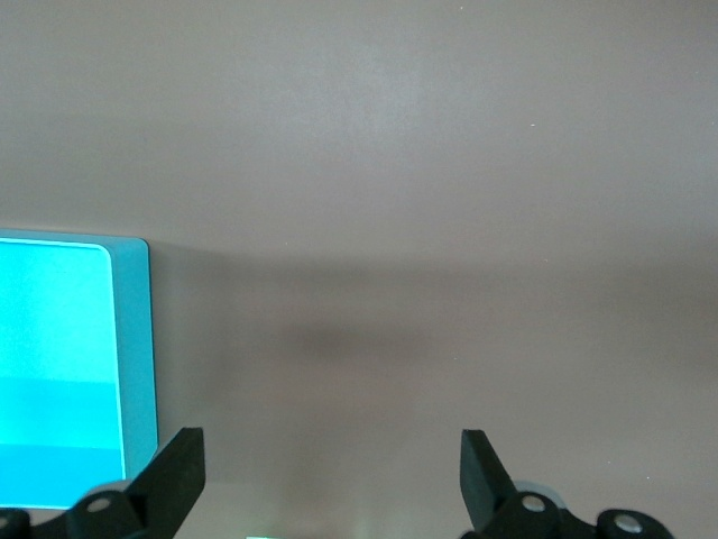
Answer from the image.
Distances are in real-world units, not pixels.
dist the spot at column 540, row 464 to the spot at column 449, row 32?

approximately 581 mm

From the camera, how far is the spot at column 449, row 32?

approximately 490 mm

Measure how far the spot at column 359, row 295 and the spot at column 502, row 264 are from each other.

approximately 185 mm

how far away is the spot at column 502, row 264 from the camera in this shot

approximately 551 mm

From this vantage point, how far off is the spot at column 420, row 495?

approximately 628 mm

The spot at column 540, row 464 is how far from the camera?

approximately 616 mm

